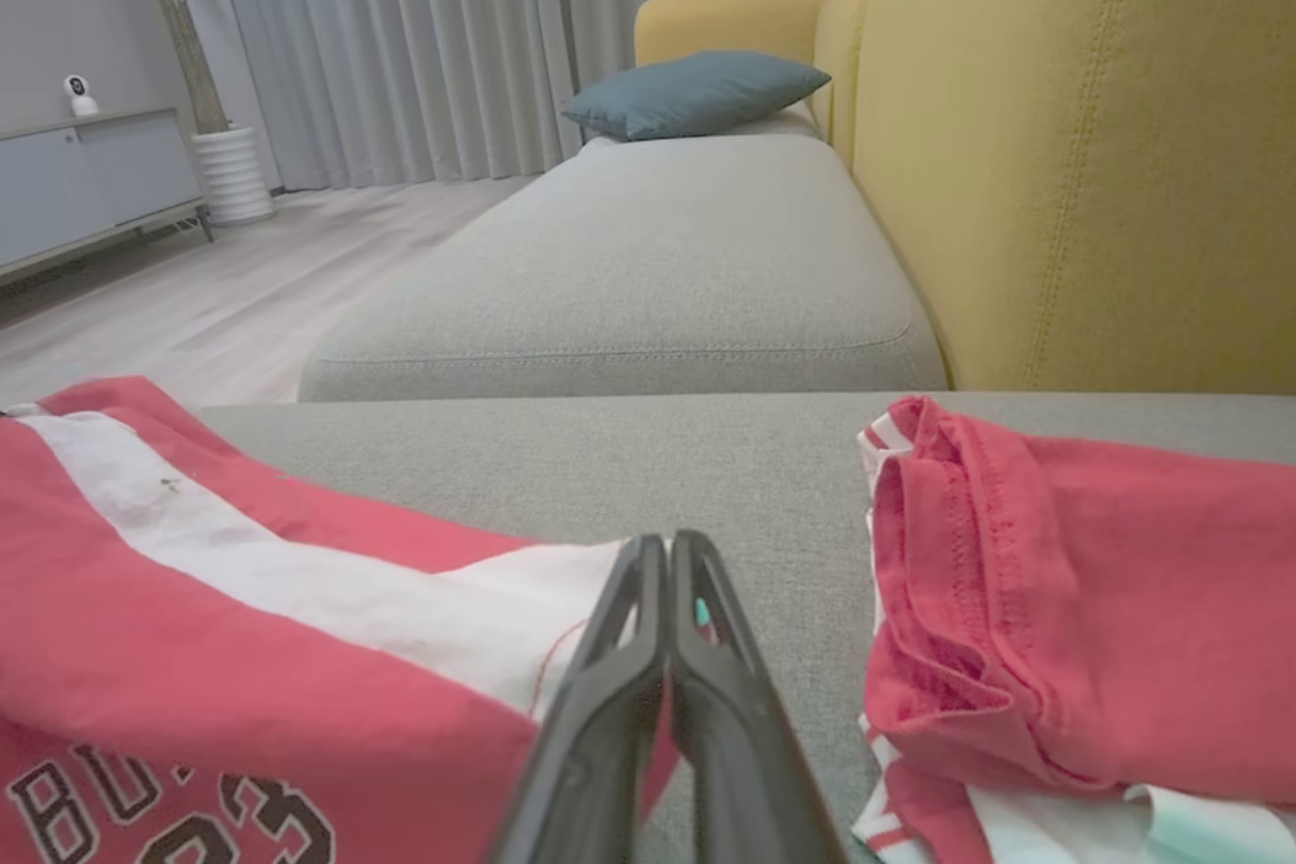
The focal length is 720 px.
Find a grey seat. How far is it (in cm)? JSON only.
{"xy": [597, 467], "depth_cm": 31.3}
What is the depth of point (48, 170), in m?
2.126
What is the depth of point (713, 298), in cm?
58.6
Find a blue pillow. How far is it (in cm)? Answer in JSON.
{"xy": [700, 93], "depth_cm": 149.3}
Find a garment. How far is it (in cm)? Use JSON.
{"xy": [144, 682], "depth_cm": 12.4}
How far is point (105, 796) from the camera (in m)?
0.142
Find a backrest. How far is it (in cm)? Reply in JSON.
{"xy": [1224, 125], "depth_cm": 37.7}
